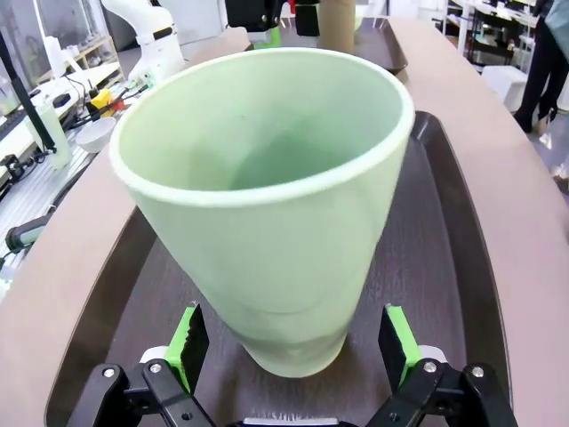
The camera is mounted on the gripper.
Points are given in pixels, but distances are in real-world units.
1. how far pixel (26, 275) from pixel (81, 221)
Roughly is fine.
0.09 m.
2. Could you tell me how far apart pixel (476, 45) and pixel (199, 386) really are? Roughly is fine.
2.96 m.
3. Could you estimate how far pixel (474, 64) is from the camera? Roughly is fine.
2.36 m.
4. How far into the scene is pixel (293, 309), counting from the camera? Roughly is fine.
0.11 m.
